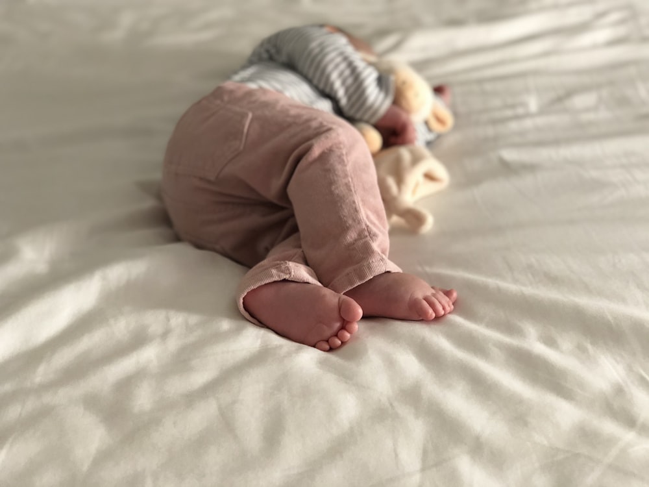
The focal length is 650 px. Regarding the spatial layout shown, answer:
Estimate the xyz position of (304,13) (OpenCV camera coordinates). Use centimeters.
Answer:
(-5, -54, 151)

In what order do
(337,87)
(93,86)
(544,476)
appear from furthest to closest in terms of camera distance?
(93,86)
(337,87)
(544,476)

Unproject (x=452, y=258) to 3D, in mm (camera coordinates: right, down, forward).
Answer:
(162, 19, 824)

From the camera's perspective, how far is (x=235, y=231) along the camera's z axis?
86 centimetres

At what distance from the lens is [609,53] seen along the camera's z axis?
1.31 metres

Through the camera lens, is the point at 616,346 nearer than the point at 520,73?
Yes

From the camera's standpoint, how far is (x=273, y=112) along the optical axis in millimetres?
875

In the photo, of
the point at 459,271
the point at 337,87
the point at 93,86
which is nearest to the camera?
the point at 459,271

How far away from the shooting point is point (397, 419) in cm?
55

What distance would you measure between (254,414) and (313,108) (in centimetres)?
47

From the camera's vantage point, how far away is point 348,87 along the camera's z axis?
1.08m

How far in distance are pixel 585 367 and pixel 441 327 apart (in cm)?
14

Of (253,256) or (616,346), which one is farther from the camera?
(253,256)

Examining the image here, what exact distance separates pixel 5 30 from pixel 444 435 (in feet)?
4.38

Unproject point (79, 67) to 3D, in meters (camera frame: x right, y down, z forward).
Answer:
(-0.50, -0.35, 1.31)

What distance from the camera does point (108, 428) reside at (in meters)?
0.56

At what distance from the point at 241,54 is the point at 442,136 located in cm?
48

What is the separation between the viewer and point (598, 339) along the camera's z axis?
64 centimetres

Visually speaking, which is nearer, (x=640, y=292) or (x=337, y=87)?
(x=640, y=292)

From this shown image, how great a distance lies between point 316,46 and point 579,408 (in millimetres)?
748

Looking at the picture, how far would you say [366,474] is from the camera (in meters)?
0.51

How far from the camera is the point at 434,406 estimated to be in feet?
1.85

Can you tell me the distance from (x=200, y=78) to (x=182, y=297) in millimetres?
687
